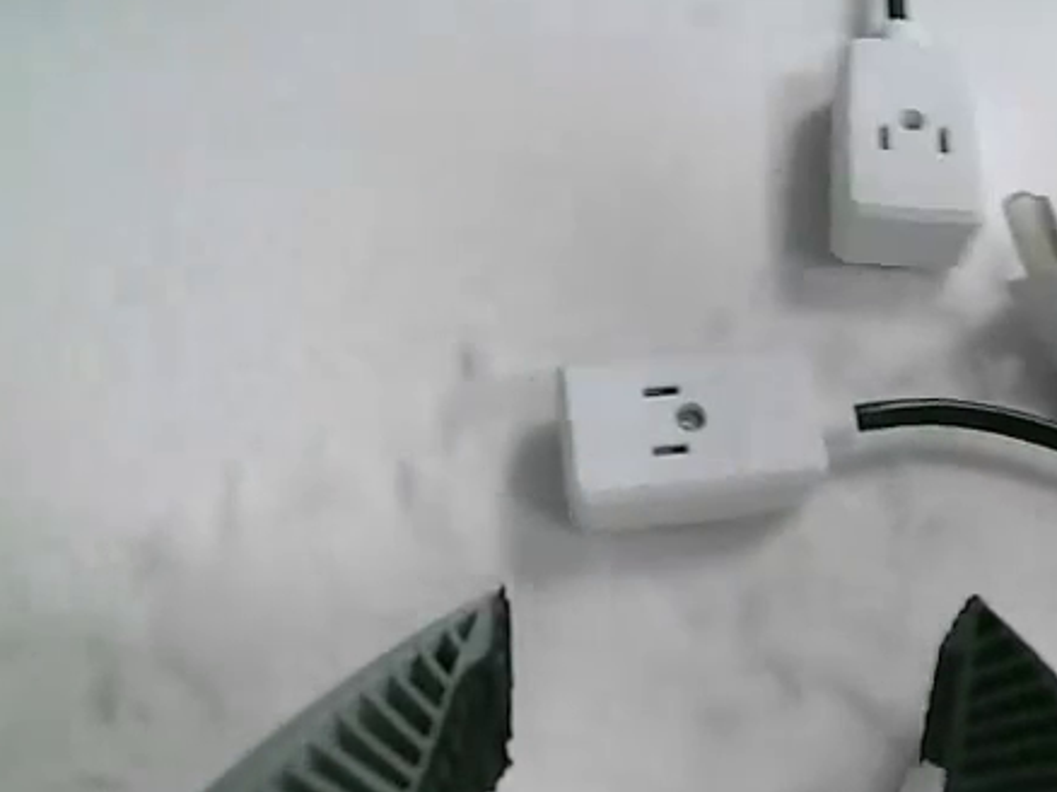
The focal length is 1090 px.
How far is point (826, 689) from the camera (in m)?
0.206
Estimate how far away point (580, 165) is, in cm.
25.2
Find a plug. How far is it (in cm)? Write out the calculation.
Position in the image: (693, 438)
Endpoints: (562, 451), (817, 427)
Size in the image = √((817 − 562)² + (451 − 427)²) = 256 px
Actual size ≈ 4.8 cm
Depth = focal length × actual size ÷ size in the image = 1090 × 4.8 ÷ 256 = 20.4 cm
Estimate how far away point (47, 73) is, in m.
0.268
